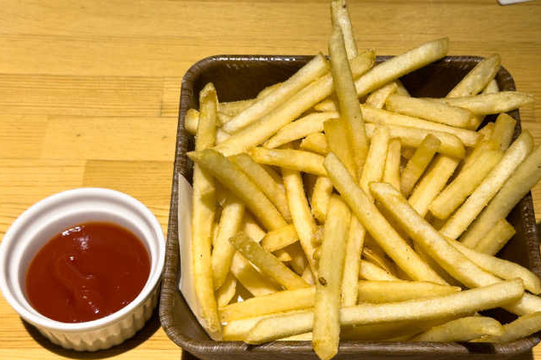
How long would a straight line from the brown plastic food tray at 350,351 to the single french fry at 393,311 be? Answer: roughly 23mm
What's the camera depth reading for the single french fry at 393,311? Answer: roughly 278mm
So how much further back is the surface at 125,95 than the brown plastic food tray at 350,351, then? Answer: roughly 151mm
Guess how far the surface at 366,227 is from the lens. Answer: roughly 302mm
